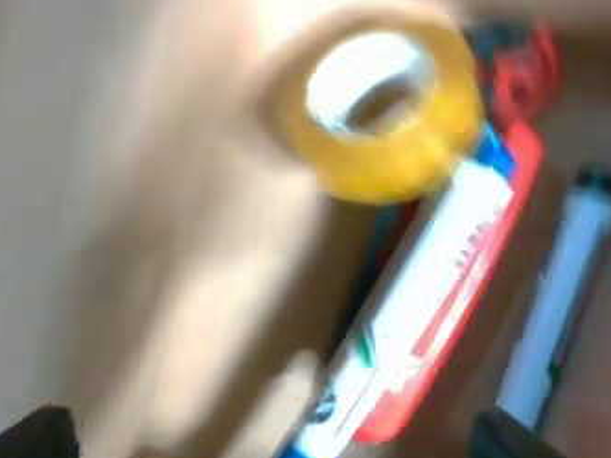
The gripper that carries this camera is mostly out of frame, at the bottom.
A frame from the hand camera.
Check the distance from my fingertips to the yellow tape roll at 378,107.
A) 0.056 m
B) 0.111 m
B
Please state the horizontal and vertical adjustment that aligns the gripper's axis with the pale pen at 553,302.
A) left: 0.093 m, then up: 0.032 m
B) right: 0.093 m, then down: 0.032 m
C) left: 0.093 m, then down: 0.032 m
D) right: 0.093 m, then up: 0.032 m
B
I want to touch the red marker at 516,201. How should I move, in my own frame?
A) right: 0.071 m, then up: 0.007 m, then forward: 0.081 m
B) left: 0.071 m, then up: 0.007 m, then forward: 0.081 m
A
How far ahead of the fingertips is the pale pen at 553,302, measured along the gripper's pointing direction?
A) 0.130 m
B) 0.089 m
B
